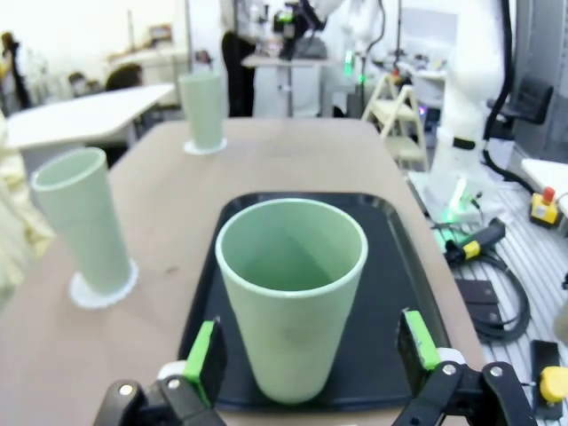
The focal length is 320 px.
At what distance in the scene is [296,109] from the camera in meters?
2.56

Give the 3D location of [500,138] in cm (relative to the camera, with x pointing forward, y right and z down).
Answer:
(193.8, 156.1, -57.7)

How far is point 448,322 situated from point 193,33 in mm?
2622

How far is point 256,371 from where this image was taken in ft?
0.76

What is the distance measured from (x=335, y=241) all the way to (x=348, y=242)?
0.01 meters

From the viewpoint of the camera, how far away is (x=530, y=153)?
284.5 centimetres

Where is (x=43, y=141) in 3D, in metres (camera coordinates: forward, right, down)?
(0.855, -0.819, -0.260)

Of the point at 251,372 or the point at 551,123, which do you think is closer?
the point at 251,372

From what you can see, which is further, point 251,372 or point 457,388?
point 251,372

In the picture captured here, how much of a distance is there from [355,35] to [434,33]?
1.887ft

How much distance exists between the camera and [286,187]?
549mm

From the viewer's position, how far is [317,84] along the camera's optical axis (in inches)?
95.02

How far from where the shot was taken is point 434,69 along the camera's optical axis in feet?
6.27

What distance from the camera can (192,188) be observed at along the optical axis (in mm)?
551

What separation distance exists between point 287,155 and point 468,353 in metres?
0.49

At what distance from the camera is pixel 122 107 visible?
1056mm

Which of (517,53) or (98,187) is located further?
(517,53)
